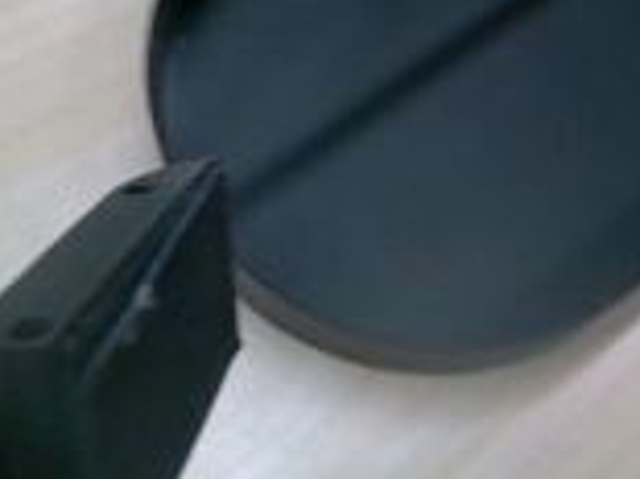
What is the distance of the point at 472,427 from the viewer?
227 mm

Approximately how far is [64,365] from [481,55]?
0.217 m

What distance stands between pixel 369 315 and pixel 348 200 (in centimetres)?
3.3

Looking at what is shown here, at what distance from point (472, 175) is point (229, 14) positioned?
0.280ft

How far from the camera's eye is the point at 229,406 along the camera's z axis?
0.740ft

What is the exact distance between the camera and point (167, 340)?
0.084m

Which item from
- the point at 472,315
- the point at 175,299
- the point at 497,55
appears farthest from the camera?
the point at 497,55

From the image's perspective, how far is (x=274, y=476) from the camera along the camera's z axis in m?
0.220

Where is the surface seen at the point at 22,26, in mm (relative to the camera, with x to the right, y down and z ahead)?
(-81, -60, 261)

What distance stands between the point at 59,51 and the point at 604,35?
16.1cm

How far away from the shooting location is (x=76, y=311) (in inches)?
2.82

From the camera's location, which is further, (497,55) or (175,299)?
(497,55)

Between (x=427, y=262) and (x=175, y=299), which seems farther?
(x=427, y=262)

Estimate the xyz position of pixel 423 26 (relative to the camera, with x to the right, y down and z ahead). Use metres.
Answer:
(0.032, -0.065, 0.267)

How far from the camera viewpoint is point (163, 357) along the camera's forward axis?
8.3 centimetres

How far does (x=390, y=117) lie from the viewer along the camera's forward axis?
0.842ft

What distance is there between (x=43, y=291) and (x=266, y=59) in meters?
0.193

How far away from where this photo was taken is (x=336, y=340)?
0.715ft

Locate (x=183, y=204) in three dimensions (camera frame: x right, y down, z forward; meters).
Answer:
(-0.013, -0.004, 0.090)

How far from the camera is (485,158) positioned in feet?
0.835

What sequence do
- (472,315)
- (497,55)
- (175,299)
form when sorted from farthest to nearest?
1. (497,55)
2. (472,315)
3. (175,299)

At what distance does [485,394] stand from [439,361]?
0.063ft
